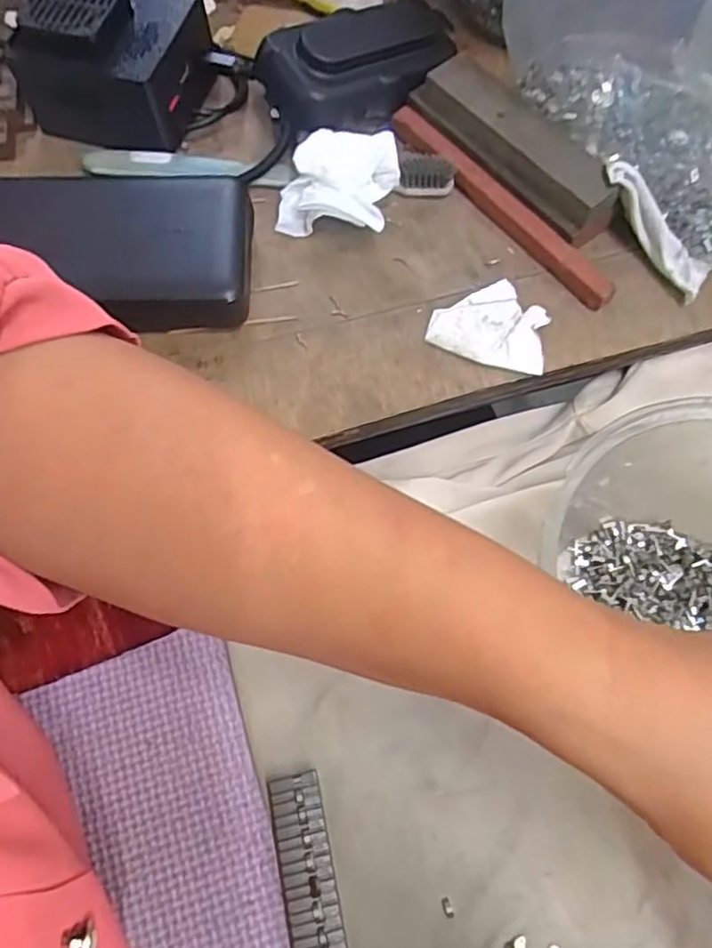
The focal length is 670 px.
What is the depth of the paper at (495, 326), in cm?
31.0
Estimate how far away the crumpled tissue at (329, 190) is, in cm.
32.5
